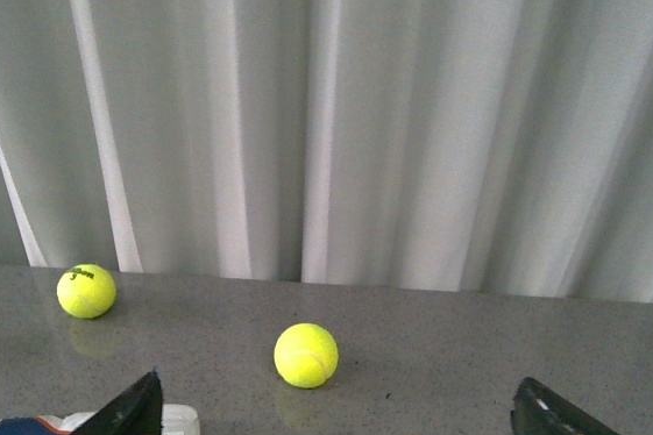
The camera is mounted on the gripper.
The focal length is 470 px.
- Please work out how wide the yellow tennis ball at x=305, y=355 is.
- 0.066 m
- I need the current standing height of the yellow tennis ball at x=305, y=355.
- 0.063 m
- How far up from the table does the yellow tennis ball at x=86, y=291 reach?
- 0.065 m
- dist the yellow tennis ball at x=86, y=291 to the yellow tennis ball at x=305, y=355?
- 0.295 m
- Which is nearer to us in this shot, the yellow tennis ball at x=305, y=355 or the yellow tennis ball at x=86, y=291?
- The yellow tennis ball at x=305, y=355
